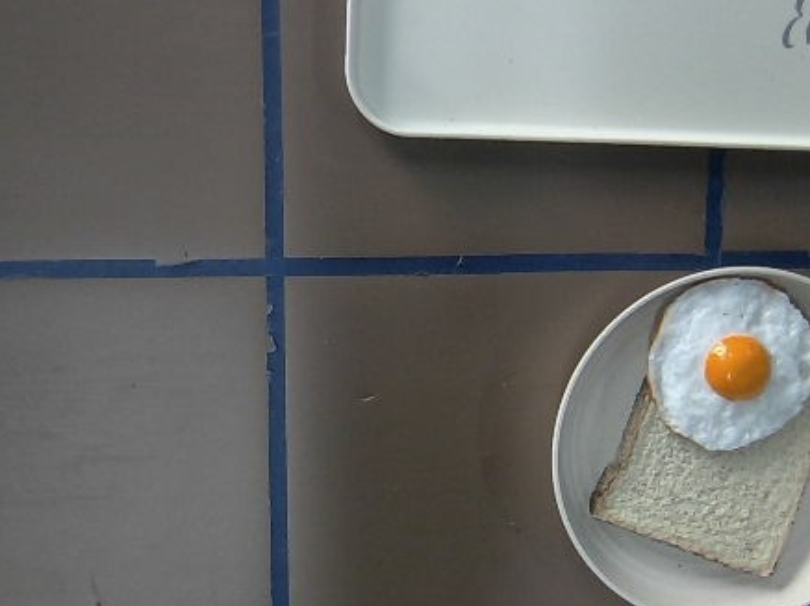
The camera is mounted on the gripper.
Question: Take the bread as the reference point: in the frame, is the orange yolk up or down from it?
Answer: Up.

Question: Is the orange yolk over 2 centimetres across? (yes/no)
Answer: Yes.

